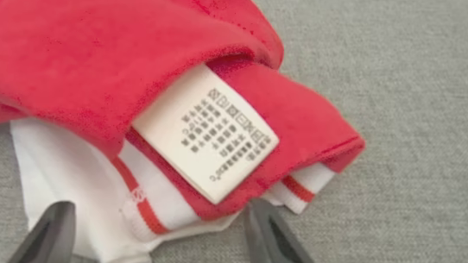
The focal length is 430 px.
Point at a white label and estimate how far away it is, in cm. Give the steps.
Position in the image: (205, 134)
Edge pixels: (166, 91), (249, 174)
Size in the image = √((249 - 166)² + (174 - 91)²) = 117 px
Actual size ≈ 3.0 cm
Distance from the camera = focal length × actual size / size in the image = 430 × 3.0 / 117 = 11.0 cm
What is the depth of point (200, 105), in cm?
11.1
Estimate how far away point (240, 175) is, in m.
0.109
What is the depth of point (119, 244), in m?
0.116
